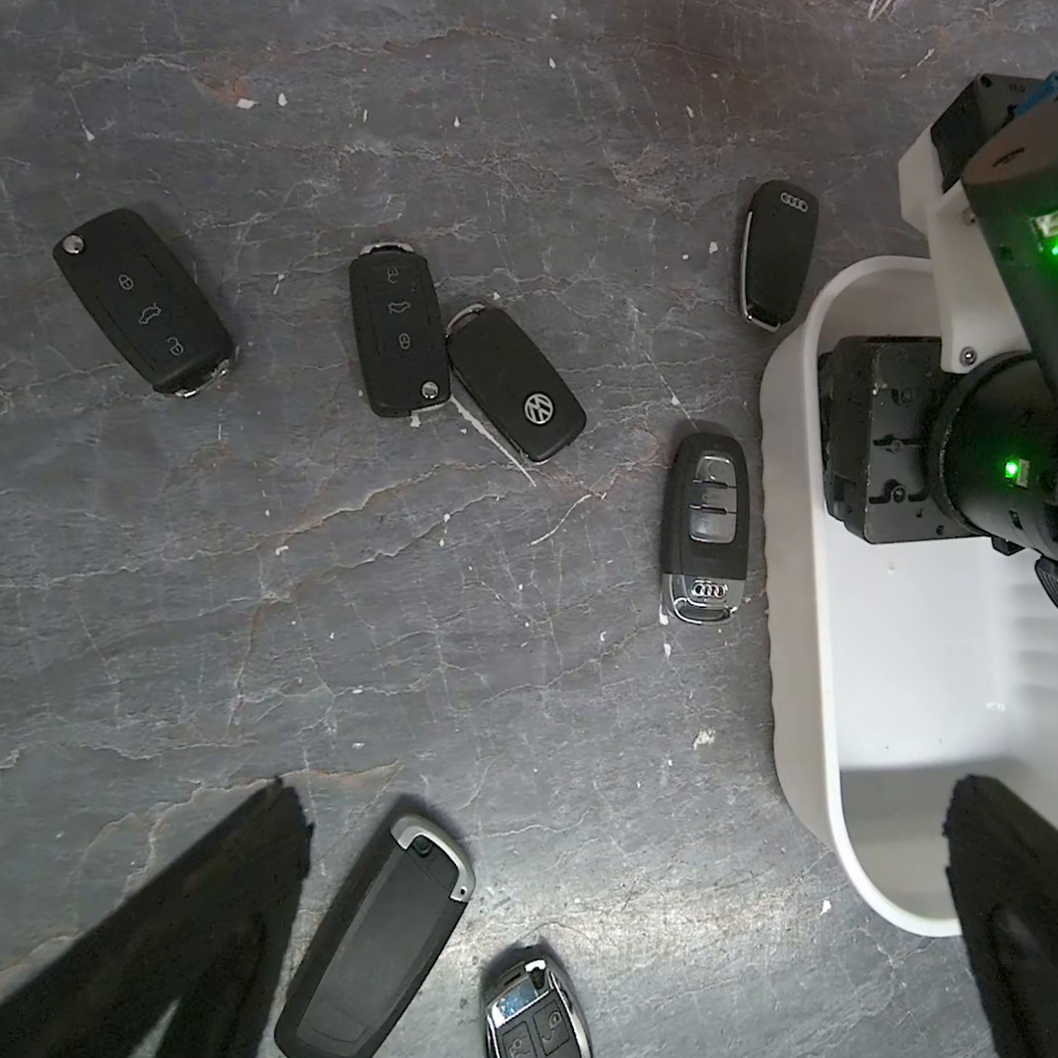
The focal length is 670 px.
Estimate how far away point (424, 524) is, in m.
0.28
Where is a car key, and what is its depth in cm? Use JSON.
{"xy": [147, 305], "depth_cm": 24.7}
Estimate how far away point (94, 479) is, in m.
0.25
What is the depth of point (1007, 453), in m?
0.20
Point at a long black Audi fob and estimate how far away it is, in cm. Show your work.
Location: (392, 917)
Opposite edges: (324, 920), (423, 980)
Apparent size = sqrt((423 - 324)^2 + (980 - 920)^2) = 116 px
True size ≈ 4.1 cm
Depth = focal length * true size / apparent size = 670 * 4.1 / 116 = 23.7 cm
